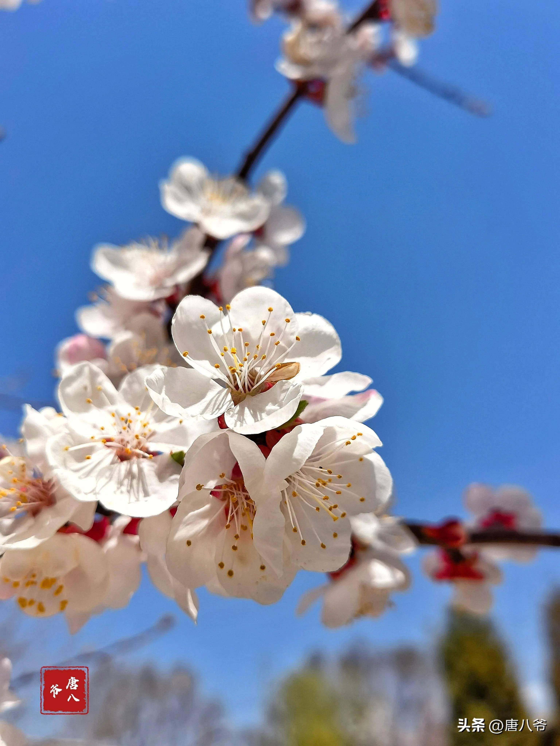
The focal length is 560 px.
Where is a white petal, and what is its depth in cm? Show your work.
Location: (187, 393)
Endpoints: (145, 381), (230, 405)
Span in the image = √((230 − 145)² + (405 − 381)²) = 88 px
Actual span ≈ 1.2 cm
Depth = focal length × actual span ÷ span in the image = 560 × 1.2 ÷ 88 = 7.6 cm
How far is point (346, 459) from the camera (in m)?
0.08
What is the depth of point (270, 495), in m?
0.07
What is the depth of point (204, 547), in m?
0.08
